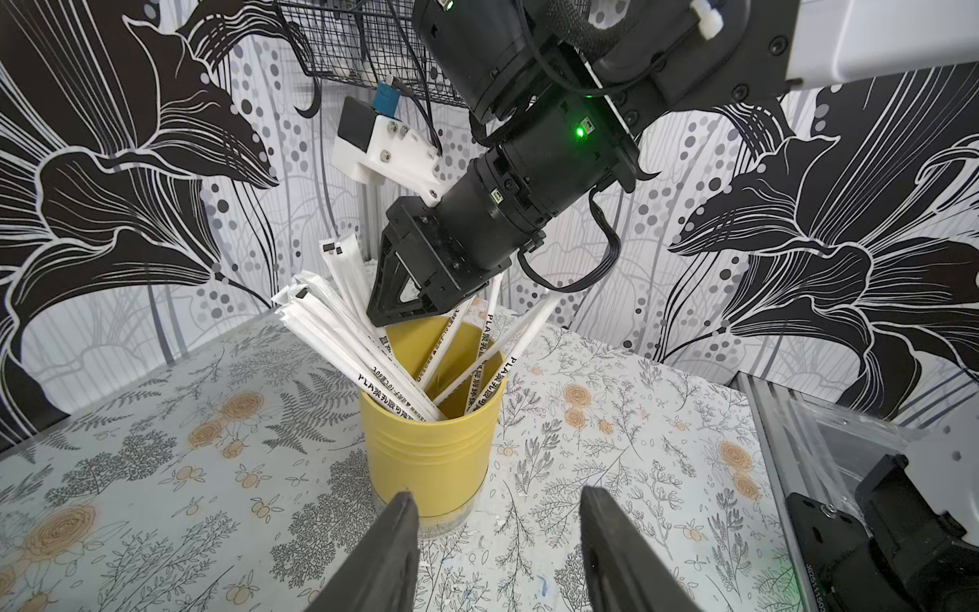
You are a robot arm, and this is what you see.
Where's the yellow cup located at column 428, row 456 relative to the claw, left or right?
left

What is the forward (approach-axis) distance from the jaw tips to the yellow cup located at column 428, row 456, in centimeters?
10.5

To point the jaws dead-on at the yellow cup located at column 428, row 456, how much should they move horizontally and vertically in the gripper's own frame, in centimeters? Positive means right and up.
(-4.6, -10.3)

